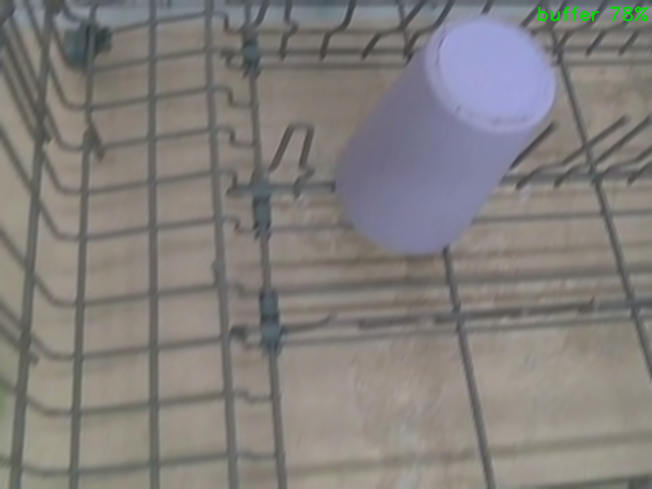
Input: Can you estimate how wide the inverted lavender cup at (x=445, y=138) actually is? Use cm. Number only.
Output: 6.9
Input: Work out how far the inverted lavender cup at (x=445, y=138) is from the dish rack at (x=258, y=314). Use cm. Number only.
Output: 17.2
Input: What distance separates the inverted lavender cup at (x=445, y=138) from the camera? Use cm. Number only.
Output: 30.3
